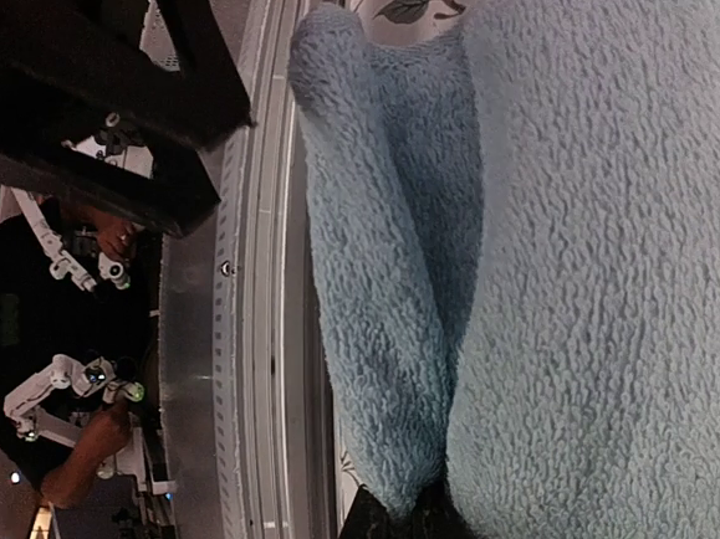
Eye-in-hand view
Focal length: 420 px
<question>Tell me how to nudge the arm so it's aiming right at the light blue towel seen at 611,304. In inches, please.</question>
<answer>right 1; up 2</answer>
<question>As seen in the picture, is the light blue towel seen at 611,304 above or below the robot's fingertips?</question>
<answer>above</answer>
